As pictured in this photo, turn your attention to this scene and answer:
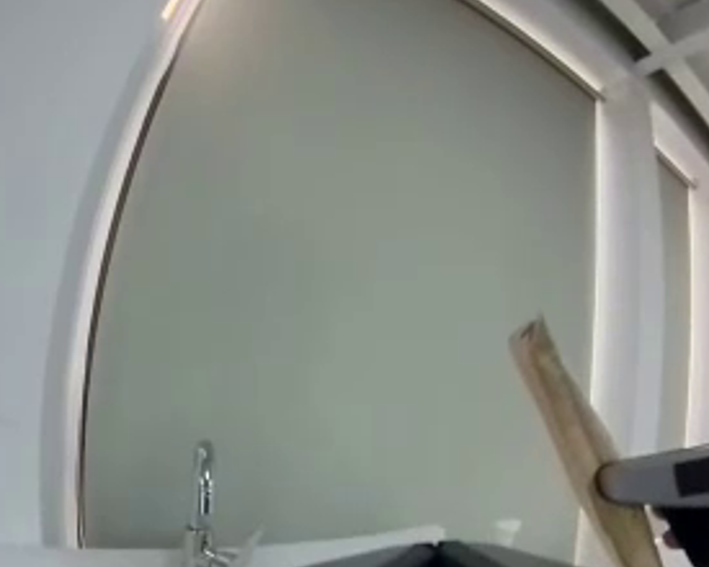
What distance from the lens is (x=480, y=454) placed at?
0.976 metres

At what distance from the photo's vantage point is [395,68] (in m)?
1.110

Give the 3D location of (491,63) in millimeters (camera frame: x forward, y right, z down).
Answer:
(1303, 460, -816)

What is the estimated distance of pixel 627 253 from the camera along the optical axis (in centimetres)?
130.8

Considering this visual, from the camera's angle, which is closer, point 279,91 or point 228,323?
point 228,323

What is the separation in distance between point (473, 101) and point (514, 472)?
3.949 ft

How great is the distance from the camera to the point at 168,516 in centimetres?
65.8

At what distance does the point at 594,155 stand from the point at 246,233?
4.858 feet

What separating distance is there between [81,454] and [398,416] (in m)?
0.687

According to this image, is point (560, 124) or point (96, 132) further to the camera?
point (560, 124)

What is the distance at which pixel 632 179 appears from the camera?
1372mm

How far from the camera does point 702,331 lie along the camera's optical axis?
5.614 feet

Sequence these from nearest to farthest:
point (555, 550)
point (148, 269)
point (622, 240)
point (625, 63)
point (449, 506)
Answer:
point (148, 269) → point (449, 506) → point (555, 550) → point (622, 240) → point (625, 63)

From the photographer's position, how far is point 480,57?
1285mm

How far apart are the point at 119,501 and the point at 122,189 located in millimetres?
612

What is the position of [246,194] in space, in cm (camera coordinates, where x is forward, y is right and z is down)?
(87.1, -23.8, -19.8)

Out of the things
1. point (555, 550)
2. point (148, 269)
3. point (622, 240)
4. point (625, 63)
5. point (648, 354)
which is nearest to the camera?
point (148, 269)

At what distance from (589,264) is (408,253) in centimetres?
83.1

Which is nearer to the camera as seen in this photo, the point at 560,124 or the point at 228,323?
the point at 228,323

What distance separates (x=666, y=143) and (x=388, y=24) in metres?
1.725

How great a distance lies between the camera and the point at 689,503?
13.8 cm

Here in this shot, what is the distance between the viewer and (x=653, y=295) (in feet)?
4.181

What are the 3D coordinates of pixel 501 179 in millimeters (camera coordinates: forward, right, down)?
(1204, 461, -350)
